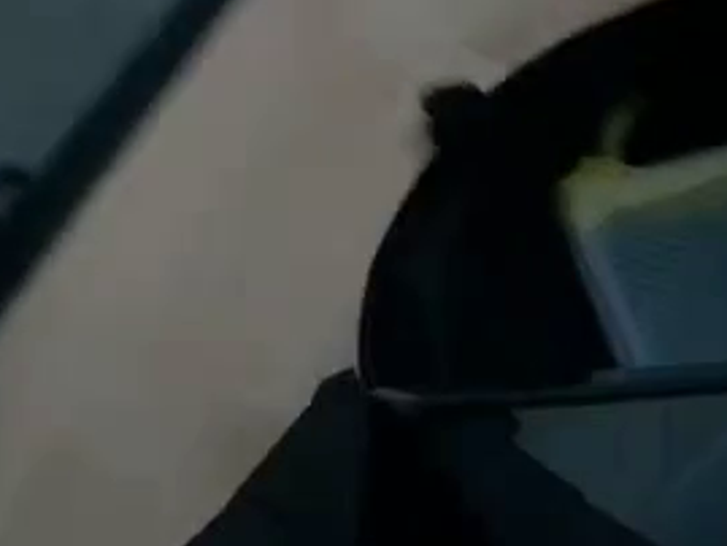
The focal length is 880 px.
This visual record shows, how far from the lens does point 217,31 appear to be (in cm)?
34.9

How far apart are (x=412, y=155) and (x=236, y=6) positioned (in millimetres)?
100

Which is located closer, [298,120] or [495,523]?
[495,523]

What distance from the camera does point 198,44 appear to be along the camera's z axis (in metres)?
0.342

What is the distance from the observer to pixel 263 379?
26.1 cm

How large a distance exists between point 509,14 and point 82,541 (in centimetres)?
29.7

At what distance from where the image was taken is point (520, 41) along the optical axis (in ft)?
1.299

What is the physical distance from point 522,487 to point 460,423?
0.016 meters

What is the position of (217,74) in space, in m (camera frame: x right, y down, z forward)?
(-0.056, -0.076, 0.334)

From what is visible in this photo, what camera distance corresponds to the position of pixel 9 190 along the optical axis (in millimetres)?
275

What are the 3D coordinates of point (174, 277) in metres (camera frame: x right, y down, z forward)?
(-0.060, 0.001, 0.275)

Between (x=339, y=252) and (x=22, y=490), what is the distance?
0.418ft

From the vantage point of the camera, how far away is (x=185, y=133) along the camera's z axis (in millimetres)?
312

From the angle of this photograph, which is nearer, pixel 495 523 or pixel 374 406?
pixel 495 523

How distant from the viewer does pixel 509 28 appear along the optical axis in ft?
1.311

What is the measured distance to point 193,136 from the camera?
312 millimetres

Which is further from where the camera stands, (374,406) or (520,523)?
(374,406)

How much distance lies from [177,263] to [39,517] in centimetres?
9.2

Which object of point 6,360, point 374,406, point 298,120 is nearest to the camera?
point 374,406

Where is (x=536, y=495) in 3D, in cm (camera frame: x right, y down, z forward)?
(1.4, 1.9, 7.4)

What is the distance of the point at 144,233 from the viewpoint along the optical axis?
0.923 ft

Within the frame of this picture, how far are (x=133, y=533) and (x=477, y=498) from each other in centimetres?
17.3

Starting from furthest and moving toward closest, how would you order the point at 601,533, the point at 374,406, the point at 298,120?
the point at 298,120 > the point at 374,406 > the point at 601,533
